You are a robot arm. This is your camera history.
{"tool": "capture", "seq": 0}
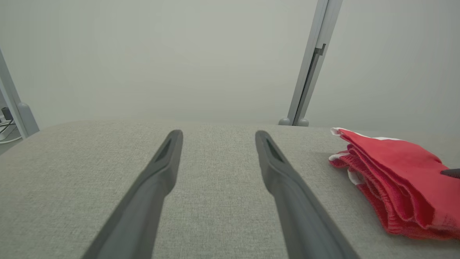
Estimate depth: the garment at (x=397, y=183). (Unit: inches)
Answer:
7.8 inches
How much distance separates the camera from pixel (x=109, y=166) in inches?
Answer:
10.3 inches
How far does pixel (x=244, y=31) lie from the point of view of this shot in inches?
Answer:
22.3 inches
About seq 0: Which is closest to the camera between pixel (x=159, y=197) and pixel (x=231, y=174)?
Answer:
pixel (x=159, y=197)
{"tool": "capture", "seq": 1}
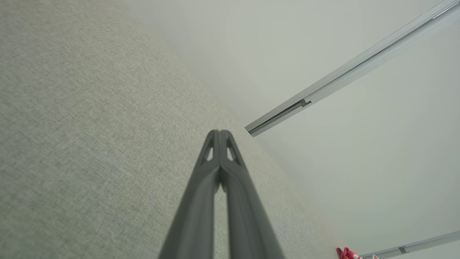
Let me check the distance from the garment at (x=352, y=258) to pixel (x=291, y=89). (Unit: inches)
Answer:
20.6 inches
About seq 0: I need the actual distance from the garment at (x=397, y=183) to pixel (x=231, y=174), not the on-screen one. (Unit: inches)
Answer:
7.2 inches
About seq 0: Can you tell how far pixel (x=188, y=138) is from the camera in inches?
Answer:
13.6 inches
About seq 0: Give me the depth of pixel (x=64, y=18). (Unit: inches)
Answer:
21.1 inches
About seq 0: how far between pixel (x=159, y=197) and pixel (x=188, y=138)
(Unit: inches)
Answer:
10.9 inches
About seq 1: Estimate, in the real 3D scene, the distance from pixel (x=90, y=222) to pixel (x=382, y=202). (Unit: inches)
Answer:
46.7 inches
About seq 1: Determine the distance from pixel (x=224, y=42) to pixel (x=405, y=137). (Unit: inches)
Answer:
30.7 inches
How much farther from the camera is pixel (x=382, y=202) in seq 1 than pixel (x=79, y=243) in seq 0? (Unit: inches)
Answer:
29.6 inches
